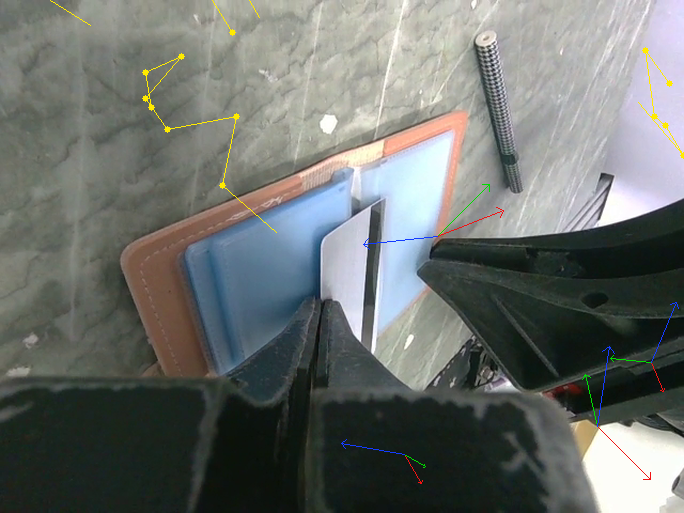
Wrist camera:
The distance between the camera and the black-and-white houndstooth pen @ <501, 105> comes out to 22.0 cm.
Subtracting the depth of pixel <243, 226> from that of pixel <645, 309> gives 2.1 cm.
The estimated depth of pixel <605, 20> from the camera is 32.1 cm.
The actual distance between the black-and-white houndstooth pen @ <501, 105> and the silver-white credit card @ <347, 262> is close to 12.9 cm.
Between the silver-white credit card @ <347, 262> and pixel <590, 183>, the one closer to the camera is the silver-white credit card @ <347, 262>.
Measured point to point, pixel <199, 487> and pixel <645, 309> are 16.3 cm apart.
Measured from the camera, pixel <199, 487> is 3.4 cm away.
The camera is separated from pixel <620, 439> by 94.7 cm.
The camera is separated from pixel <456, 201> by 23.9 cm.
